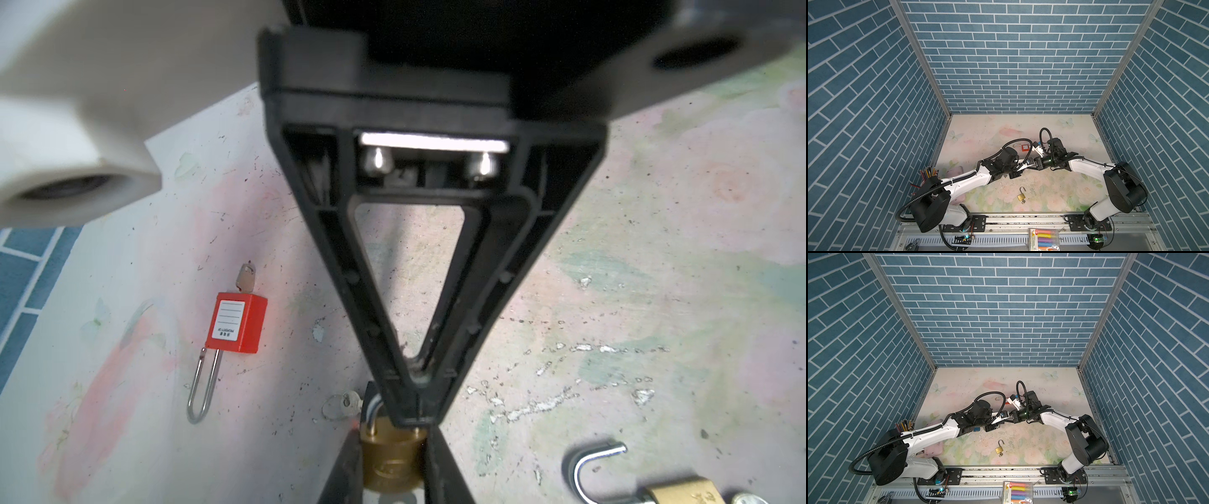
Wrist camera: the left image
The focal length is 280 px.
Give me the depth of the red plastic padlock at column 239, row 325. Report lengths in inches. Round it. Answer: 9 inches
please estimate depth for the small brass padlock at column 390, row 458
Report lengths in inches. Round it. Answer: 3 inches
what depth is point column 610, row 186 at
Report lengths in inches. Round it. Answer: 8 inches
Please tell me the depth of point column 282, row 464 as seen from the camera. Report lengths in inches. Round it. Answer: 8 inches
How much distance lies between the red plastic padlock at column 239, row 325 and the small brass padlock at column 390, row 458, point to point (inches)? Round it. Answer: 8 inches
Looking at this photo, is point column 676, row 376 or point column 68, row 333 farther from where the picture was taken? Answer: point column 68, row 333
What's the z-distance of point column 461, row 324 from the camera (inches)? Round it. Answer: 3 inches
